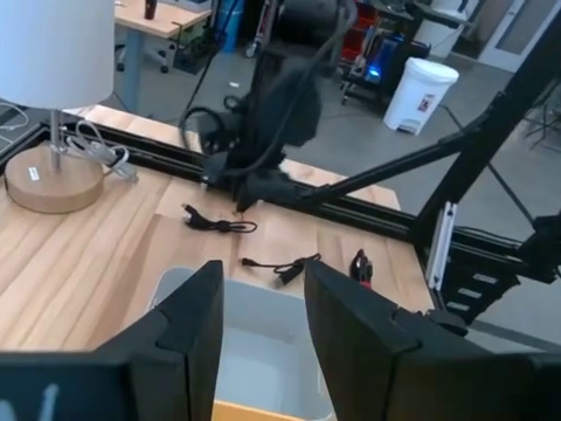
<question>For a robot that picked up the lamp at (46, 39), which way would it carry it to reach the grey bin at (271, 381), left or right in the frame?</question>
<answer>right</answer>
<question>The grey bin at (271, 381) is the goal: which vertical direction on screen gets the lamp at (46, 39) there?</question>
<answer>down</answer>
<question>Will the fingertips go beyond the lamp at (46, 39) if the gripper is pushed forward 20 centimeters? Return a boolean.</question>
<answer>false</answer>
